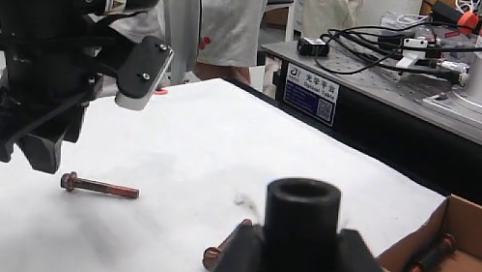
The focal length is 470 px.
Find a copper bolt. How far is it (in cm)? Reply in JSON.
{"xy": [70, 181], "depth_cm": 45.6}
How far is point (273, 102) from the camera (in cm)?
73.6
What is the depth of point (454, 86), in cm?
66.1
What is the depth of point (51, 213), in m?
0.43
